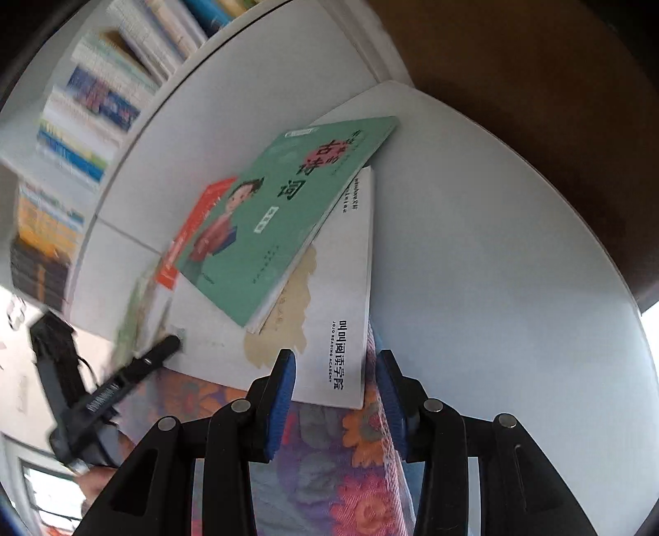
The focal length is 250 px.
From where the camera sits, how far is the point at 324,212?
0.562 feet

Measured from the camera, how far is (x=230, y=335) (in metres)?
0.173

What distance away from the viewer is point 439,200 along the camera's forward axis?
14.2 centimetres

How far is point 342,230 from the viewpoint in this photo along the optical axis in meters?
0.162

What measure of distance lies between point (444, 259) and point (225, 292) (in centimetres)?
15.6

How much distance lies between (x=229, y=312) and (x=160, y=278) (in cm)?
21.7

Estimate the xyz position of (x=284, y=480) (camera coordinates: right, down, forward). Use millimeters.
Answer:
(-27, 110, 116)

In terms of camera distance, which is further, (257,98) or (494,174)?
(257,98)

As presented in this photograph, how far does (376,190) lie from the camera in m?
0.169

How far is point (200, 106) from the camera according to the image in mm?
232

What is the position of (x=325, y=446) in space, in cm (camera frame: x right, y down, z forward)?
(-0.3, 8.0, 11.4)

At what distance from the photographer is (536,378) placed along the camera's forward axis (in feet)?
0.268

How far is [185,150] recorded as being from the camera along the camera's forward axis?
27.8cm

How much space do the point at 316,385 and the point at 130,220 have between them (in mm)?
441

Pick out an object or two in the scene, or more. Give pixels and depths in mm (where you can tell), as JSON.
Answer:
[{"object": "white table", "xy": [494, 268], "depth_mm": 111}, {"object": "teal book", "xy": [280, 214], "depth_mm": 193}, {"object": "filled bookshelf", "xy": [82, 123]}]

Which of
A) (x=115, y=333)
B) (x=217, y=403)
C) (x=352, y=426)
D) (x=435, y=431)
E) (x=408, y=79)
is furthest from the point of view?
(x=115, y=333)

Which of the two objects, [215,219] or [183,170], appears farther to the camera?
[183,170]

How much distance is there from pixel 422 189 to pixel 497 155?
0.215ft
